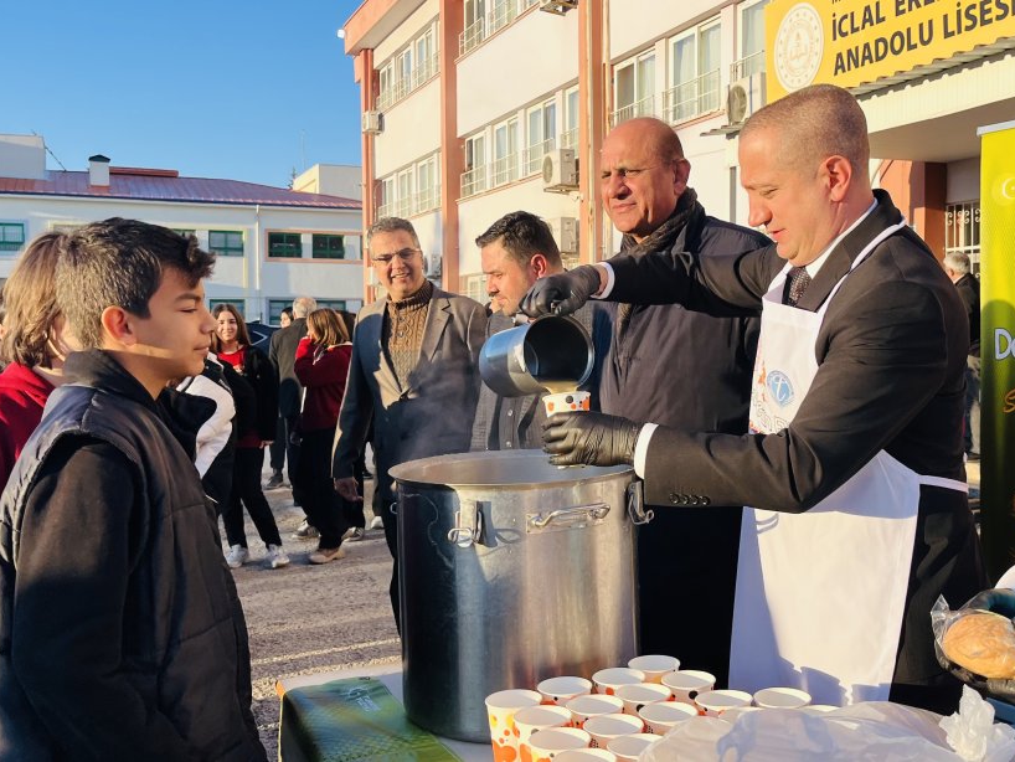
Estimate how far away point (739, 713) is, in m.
1.515
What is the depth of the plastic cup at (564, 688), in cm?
169.4
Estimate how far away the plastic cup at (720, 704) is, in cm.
159.7
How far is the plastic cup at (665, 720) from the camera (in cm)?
155.1
